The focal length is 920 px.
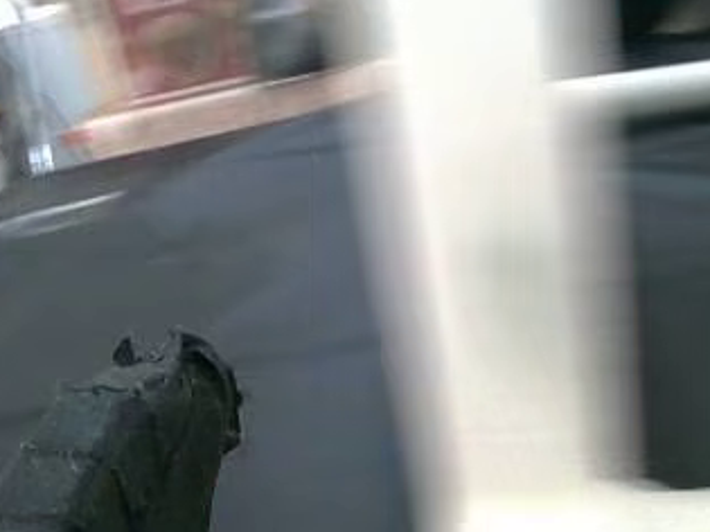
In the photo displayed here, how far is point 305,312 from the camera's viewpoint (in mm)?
449

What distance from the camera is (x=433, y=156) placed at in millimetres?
133

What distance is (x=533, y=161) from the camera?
131 mm

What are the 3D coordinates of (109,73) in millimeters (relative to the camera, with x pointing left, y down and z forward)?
(276, -219, 1087)

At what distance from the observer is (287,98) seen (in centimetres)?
105.9

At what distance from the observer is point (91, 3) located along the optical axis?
105.7cm

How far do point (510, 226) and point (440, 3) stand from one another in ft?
0.112

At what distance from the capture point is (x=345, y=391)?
365 millimetres

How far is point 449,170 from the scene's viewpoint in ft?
0.437

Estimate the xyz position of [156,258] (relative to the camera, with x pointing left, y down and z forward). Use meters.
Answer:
(0.119, -0.004, 0.579)

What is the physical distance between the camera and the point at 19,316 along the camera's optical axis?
547 millimetres

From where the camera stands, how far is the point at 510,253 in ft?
0.450

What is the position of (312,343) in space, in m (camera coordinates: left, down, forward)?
(0.018, 0.035, 0.415)
